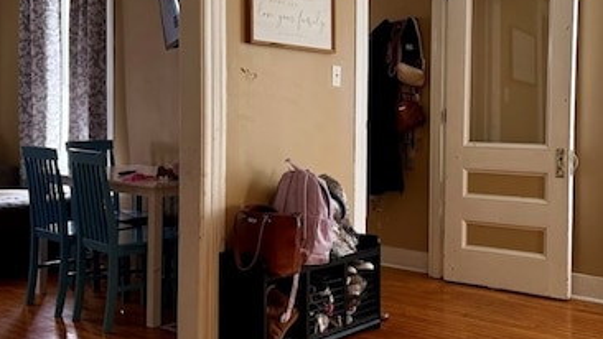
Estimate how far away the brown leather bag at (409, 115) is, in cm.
522.7
